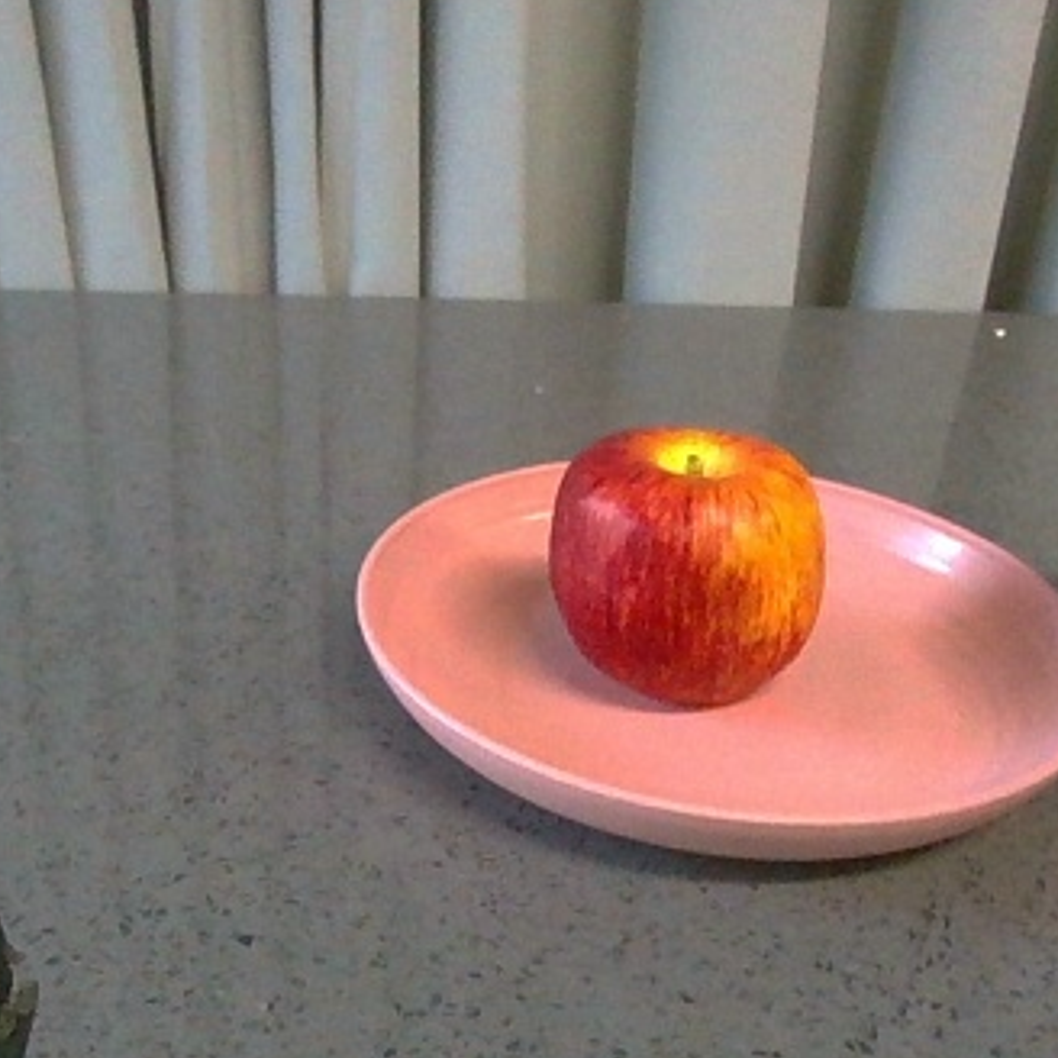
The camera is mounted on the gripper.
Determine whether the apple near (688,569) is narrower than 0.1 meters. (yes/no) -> Yes.
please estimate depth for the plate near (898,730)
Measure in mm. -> ~333 millimeters.
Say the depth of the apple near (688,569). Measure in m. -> ~0.309 meters.
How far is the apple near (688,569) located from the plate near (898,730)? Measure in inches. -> ~3.0 inches.
